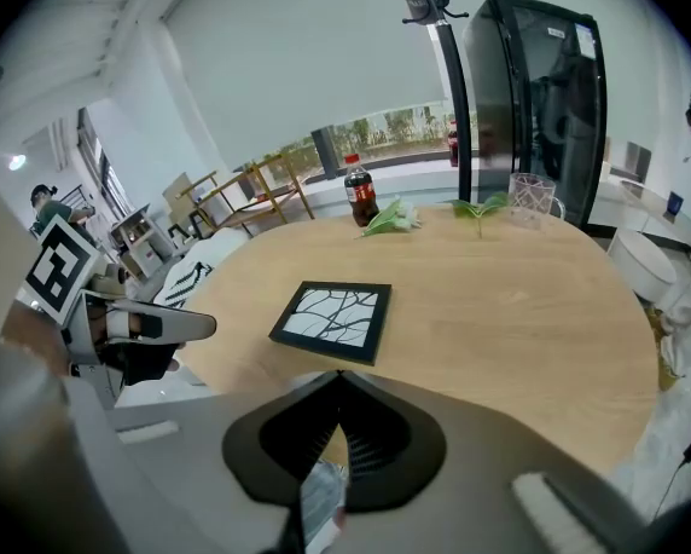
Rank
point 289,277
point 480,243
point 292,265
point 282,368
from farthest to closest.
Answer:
point 292,265
point 289,277
point 480,243
point 282,368

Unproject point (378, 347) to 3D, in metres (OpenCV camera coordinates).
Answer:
(0.037, 0.078, 0.192)

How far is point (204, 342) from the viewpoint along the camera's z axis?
27.9 centimetres

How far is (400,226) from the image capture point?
0.339m

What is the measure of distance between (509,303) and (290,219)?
51.59 inches

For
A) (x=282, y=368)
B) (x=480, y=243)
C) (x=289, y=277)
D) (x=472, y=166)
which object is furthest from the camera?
(x=472, y=166)

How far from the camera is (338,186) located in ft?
3.295

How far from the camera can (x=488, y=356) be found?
5.81 inches

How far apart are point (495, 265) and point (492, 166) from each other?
2.171ft

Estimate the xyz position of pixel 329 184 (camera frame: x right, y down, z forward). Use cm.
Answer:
(-10.4, -59.6, 110.4)

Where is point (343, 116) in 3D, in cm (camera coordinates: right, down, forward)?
(-0.8, -91.8, 85.3)

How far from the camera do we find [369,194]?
35.2 centimetres

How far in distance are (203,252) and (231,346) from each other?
96.1 cm

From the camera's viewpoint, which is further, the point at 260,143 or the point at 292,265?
the point at 260,143

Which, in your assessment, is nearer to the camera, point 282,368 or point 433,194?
point 282,368

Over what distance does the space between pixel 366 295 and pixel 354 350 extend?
0.256 ft

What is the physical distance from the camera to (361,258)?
0.321 m

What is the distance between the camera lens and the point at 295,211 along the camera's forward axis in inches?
47.12

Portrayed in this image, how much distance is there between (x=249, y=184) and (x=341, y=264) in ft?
5.235

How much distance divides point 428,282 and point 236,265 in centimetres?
48.4

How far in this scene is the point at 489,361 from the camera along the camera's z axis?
144 millimetres

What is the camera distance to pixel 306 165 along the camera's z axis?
49.26 inches

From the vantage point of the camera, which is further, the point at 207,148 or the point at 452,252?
the point at 207,148
